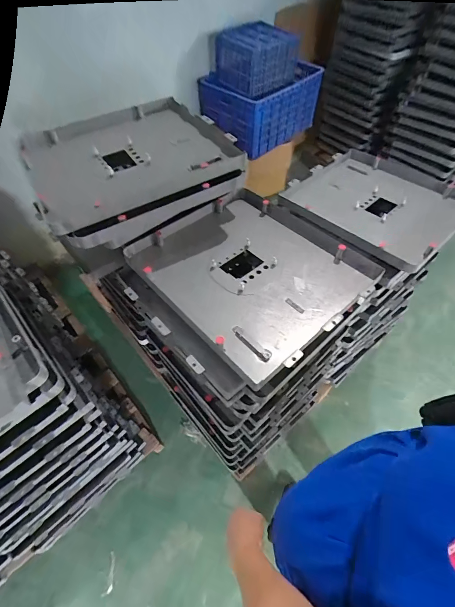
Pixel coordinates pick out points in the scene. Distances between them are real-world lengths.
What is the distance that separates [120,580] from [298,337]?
102.5 centimetres

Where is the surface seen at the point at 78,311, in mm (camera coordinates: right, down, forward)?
(-777, 42, 1657)

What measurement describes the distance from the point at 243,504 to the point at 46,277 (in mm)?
1379

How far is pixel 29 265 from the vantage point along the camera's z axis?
1.576 metres

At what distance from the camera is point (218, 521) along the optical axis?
1080 mm

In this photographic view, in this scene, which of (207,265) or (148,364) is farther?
(148,364)

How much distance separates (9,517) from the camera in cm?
71.8

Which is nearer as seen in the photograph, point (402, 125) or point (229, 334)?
point (229, 334)

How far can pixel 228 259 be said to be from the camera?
0.711 meters

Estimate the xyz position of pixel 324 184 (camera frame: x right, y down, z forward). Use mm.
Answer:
(305, -372, 994)

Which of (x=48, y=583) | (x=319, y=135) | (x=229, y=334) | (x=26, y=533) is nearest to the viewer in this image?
(x=229, y=334)

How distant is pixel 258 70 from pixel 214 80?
27.1 cm

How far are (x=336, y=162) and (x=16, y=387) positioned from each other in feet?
3.392

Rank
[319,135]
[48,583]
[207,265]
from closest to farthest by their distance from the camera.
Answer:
[207,265] < [48,583] < [319,135]

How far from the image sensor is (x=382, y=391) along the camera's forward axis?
1337 millimetres

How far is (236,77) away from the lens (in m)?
1.570

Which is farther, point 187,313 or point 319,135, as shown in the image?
point 319,135

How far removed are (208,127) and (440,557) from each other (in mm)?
841

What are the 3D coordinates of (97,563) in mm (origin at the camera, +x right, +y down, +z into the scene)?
(-421, 840, 1026)

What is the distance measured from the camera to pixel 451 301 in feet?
4.965

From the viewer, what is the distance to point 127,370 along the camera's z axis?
1.387 metres

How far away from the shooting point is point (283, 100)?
1618 millimetres

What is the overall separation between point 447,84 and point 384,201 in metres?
1.527
